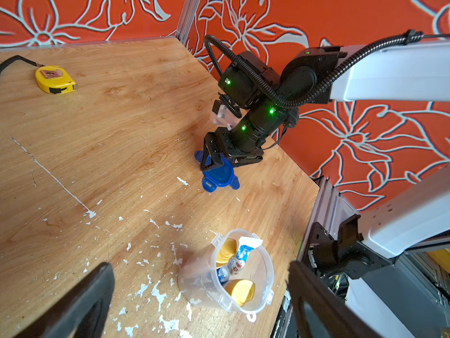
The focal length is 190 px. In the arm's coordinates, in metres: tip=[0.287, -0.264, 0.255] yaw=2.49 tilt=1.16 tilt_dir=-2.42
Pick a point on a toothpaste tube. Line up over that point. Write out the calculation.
Toothpaste tube: at (249, 243)
Where the gripper would land: (132, 299)
Gap right in the picture ≈ 0.107 m
Gap up in the picture ≈ 0.049 m
Picture right, in the arm's axes = (cos(yaw), sin(yaw)) = (cos(2.49), sin(2.49)) = (-0.795, 0.606)
Picture up, in the arm's axes = (-sin(yaw), cos(yaw)) = (-0.606, -0.795)
Move = gap right × picture right + gap up × picture up = 0.107 × (-0.795, 0.606) + 0.049 × (-0.606, -0.795) = (-0.115, 0.026) m
Goal = tip + move = (0.287, -0.264) + (-0.115, 0.026) = (0.172, -0.238) m
Length of the move = √((-0.115)² + 0.026²) = 0.118 m
Lined up before moving (within 0.02 m)? 0.118 ≥ 0.02, so no
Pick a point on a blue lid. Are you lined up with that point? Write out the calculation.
Blue lid: at (220, 176)
Where the gripper would land: (132, 299)
Gap right in the picture ≈ 0.134 m
Gap up in the picture ≈ 0.204 m
Picture right, in the arm's axes = (cos(yaw), sin(yaw)) = (cos(2.49), sin(2.49)) = (-0.795, 0.606)
Picture up, in the arm's axes = (-sin(yaw), cos(yaw)) = (-0.606, -0.795)
Move = gap right × picture right + gap up × picture up = 0.134 × (-0.795, 0.606) + 0.204 × (-0.606, -0.795) = (-0.230, -0.081) m
Goal = tip + move = (0.287, -0.264) + (-0.230, -0.081) = (0.057, -0.345) m
Length of the move = √((-0.230)² + (-0.081)²) = 0.244 m
Lined up (within 0.02 m)? 0.244 ≥ 0.02, so no
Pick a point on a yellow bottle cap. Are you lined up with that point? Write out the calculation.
Yellow bottle cap: at (228, 250)
Where the gripper would land: (132, 299)
Gap right in the picture ≈ 0.090 m
Gap up in the picture ≈ 0.045 m
Picture right, in the arm's axes = (cos(yaw), sin(yaw)) = (cos(2.49), sin(2.49)) = (-0.795, 0.606)
Picture up, in the arm's axes = (-sin(yaw), cos(yaw)) = (-0.606, -0.795)
Move = gap right × picture right + gap up × picture up = 0.090 × (-0.795, 0.606) + 0.045 × (-0.606, -0.795) = (-0.099, 0.019) m
Goal = tip + move = (0.287, -0.264) + (-0.099, 0.019) = (0.188, -0.245) m
Length of the move = √((-0.099)² + 0.019²) = 0.101 m
Lined up (within 0.02 m)? 0.101 ≥ 0.02, so no
